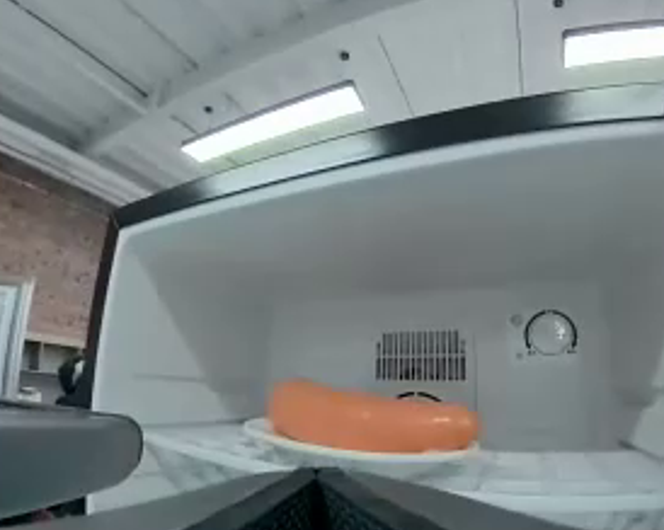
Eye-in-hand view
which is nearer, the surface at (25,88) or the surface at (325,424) The surface at (325,424).
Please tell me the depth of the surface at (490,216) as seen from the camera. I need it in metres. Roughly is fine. About 0.2 meters.
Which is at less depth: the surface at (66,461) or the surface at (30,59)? The surface at (66,461).
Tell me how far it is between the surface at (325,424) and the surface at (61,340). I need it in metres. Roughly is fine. About 3.1 meters.
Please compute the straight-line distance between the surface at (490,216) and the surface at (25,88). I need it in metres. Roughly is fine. About 3.3 meters.
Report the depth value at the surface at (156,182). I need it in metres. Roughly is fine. About 3.4 meters.
